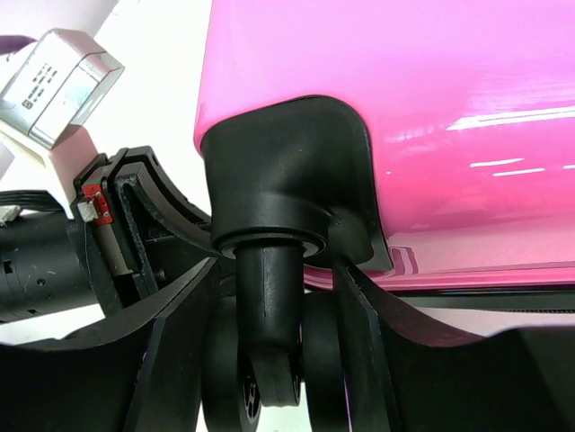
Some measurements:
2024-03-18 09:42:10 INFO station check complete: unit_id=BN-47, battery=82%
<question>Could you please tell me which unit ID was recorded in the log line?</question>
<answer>The recorded unit ID is BN-47.</answer>
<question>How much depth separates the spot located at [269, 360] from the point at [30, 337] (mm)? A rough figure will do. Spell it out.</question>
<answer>Three hundred twenty-three millimetres</answer>
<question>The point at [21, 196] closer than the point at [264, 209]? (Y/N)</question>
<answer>N</answer>
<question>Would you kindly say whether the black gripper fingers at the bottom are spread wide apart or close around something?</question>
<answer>They are close together, on either side of a black cylindrical part.</answer>
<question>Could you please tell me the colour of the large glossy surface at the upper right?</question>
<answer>Bright pink</answer>
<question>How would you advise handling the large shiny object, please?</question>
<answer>Hold it gently and avoid dragging hard edges across it, so the glossy surface doesn't get scratched.</answer>
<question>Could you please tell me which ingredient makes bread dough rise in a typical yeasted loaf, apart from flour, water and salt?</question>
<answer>Yeast</answer>
